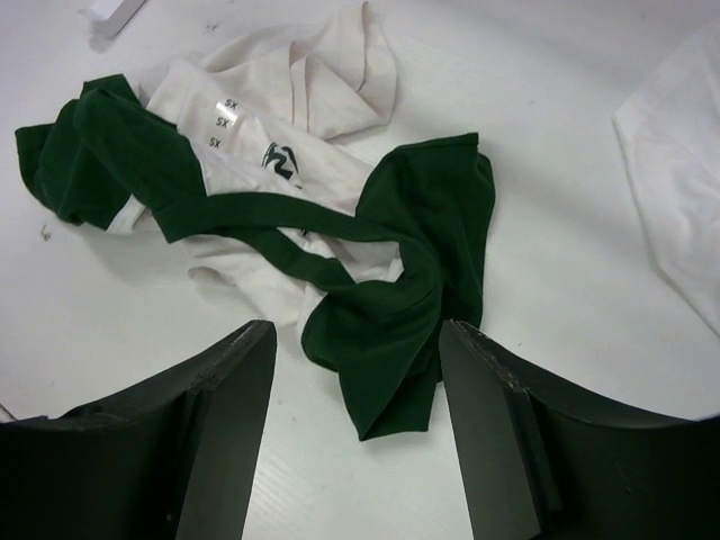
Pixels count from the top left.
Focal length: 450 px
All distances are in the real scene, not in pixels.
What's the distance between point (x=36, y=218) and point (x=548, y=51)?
52.0 cm
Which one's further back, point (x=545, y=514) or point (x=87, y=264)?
point (x=87, y=264)
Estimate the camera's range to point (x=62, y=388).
38.6 cm
